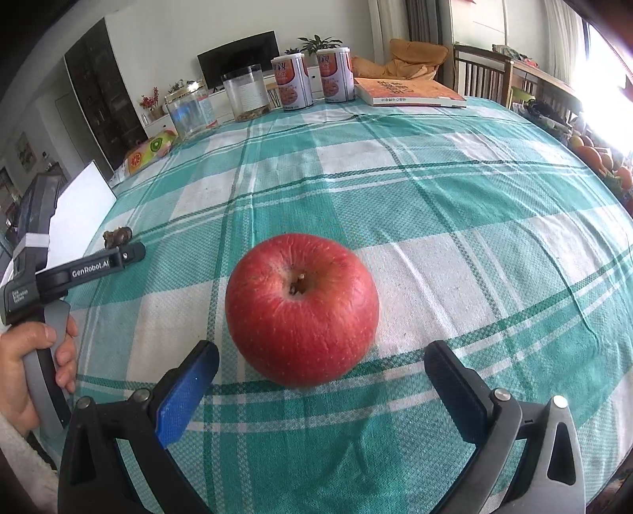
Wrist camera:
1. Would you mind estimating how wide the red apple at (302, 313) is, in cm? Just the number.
5.9
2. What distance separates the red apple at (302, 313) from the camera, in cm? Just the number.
8.0
